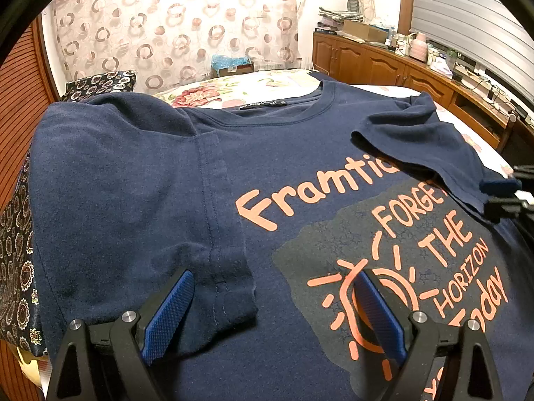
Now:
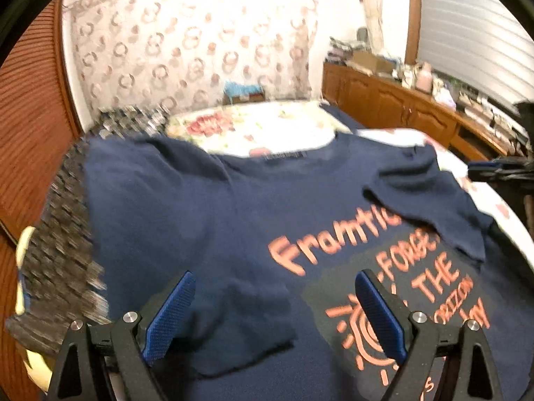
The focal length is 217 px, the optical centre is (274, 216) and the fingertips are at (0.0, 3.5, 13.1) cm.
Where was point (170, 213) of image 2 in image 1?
[121, 169]
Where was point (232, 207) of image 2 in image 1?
[196, 161]
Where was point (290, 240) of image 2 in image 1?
[262, 192]
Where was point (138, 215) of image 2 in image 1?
[84, 173]
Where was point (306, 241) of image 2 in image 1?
[282, 193]
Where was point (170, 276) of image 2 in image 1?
[113, 241]
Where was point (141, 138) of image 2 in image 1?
[100, 98]
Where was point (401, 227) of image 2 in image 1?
[400, 176]
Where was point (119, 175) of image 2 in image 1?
[68, 134]
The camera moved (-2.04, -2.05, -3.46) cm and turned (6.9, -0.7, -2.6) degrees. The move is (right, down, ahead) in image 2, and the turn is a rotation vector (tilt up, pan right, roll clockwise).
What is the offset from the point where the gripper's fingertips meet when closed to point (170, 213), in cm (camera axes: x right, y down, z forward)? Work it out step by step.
In image 1: (121, 169)
Lens distortion: too large to triangulate
Estimated depth ~ 16.1 cm
Right of the camera ~ -8.5 cm
Down from the camera ~ -0.2 cm
Offset = (right, down, depth) - fingertips = (-8.5, -0.2, 16.1) - (0.0, 3.5, 13.1) = (-8.5, -3.7, 3.0) cm
Between the fingers? no
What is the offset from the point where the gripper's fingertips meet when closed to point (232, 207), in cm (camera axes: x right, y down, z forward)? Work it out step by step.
In image 1: (196, 161)
Lens distortion: too large to triangulate
Estimated depth ~ 20.3 cm
Right of the camera = (x - centre x) * depth / focal length = (232 - 274) * 20.3 / 217 = -3.9 cm
Down from the camera = (y - centre y) * depth / focal length = (207 - 216) * 20.3 / 217 = -0.8 cm
Offset = (right, down, depth) - fingertips = (-3.9, -0.8, 20.3) - (0.0, 3.5, 13.1) = (-3.9, -4.3, 7.2) cm
Between the fingers? no
